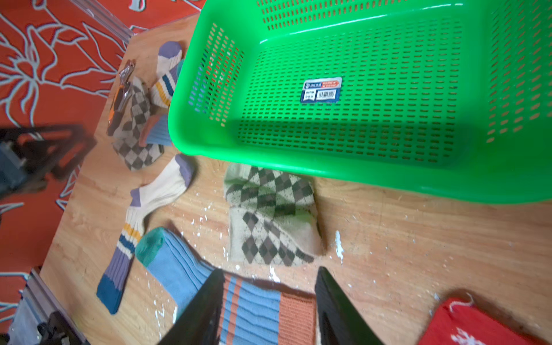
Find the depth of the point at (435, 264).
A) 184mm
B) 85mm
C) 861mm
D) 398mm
A)
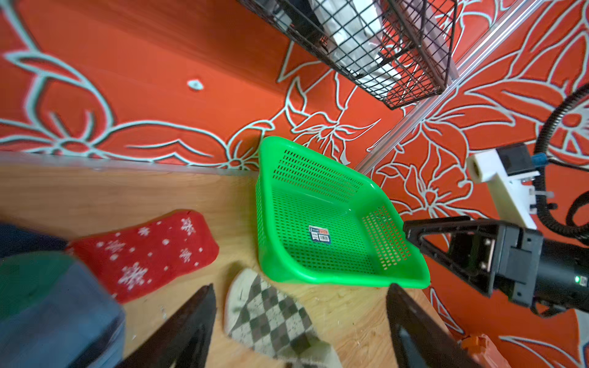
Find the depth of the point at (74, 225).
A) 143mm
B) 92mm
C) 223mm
C)
